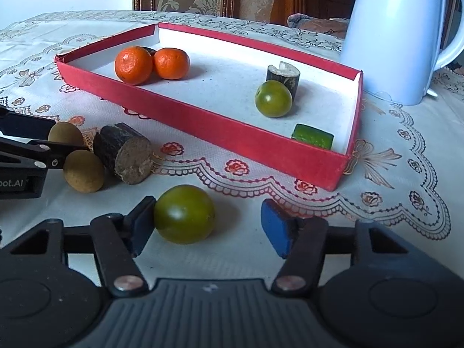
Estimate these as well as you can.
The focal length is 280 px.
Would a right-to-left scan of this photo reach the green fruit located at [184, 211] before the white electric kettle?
No.

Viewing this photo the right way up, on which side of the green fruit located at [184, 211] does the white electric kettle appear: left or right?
Right.

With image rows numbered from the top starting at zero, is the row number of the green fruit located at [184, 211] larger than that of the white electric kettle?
Yes.

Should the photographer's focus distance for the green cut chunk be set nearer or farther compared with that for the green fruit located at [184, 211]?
Farther.

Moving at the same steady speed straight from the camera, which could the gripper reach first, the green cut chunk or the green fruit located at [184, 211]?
The green fruit.

